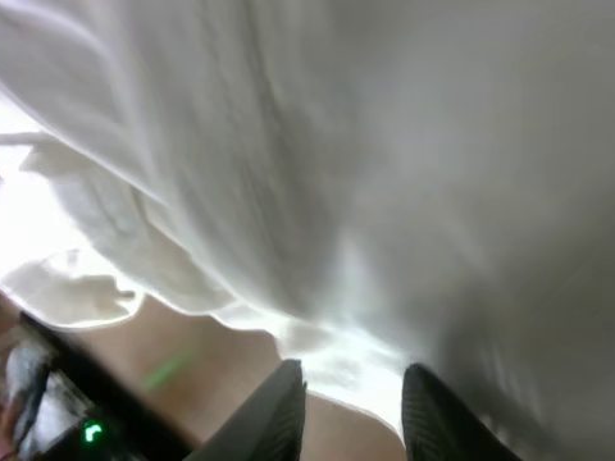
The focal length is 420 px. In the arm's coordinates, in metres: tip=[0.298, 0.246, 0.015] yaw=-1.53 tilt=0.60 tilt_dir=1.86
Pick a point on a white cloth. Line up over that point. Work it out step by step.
White cloth: at (442, 183)
Spot straight below the gripper: (386, 338)
Gap right in the image ~ 0.008 m
Gap up in the image ~ 0.045 m
Image right, in the arm's axes = (cos(yaw), sin(yaw)) = (cos(-1.53), sin(-1.53)) = (0.041, -0.999)
Image up, in the arm's axes = (-sin(yaw), cos(yaw)) = (0.999, 0.041)
Move = gap right * image right + gap up * image up = 0.008 * (0.041, -0.999) + 0.045 * (0.999, 0.041) = (0.045, -0.006) m
Goal = tip + move = (0.298, 0.246) + (0.045, -0.006) = (0.343, 0.240) m
Distance to move = sqrt(0.045**2 + (-0.006)**2) = 0.045 m
Already lined up (within 0.02 m)? 0.045 >= 0.02, so no
